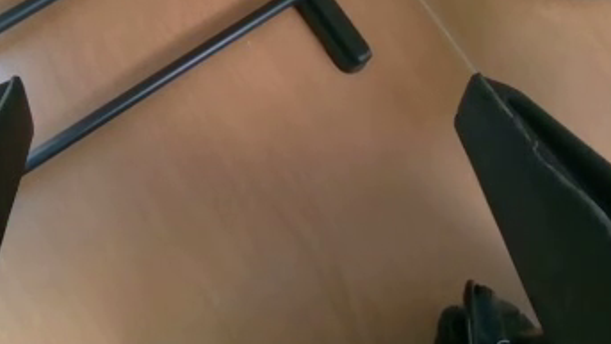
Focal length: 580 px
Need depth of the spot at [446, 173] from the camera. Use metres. 0.776
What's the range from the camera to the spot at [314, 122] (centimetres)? 74.5
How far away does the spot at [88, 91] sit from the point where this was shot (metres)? 0.682
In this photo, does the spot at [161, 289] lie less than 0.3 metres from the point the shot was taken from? nope
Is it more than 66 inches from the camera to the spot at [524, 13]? nope
